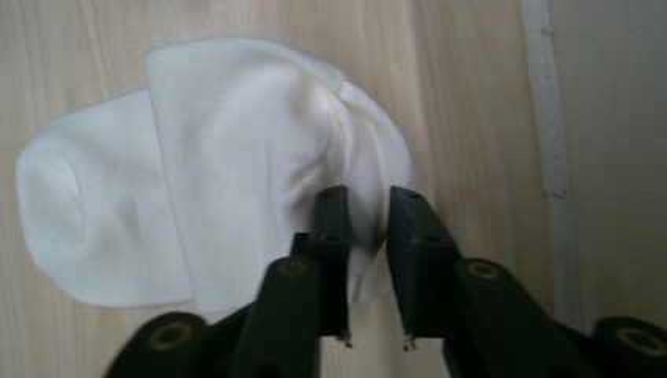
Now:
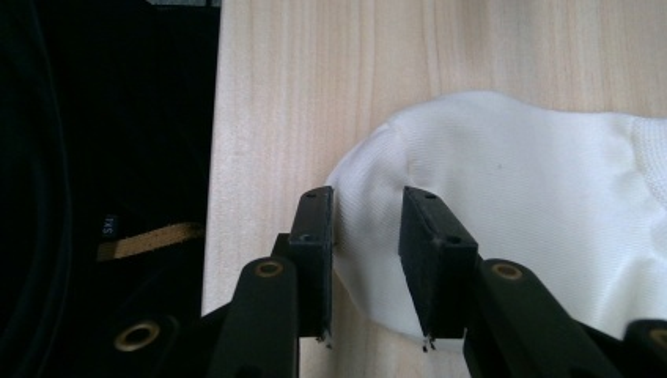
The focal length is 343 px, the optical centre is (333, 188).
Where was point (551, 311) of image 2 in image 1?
on the gripper
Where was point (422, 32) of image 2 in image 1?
[79, 0]
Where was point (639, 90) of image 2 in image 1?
[297, 19]
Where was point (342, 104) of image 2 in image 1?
[19, 92]
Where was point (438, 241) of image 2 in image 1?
on the gripper
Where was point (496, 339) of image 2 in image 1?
on the gripper
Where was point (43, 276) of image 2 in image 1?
out of view
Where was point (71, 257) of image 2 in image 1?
out of view
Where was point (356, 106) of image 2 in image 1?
[31, 91]
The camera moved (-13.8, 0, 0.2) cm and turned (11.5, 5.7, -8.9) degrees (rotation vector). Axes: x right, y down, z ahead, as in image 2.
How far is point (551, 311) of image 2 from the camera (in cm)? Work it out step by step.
Match in image 1: it moves with the camera, so can't triangulate
Depth ≈ 5.5 cm
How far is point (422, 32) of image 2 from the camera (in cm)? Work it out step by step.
Match in image 1: (79, 0)
Lens distortion: small
Without the rotation = (79, 0) rotated by (-11.5, -5.7, 8.9) degrees = (78, 34)
Shift in x = 78 - 422 = -344 px
Pixels from centre = 78 - 333 = -255 px
Depth = (focal length · move right - pixels from centre · move ahead) / shift = (343 · (-13.8) - (-255) · 0.2) / (-344) = (-4733.4 - (-51)) / (-344) = -4682.4 / (-344) = 13.6 cm
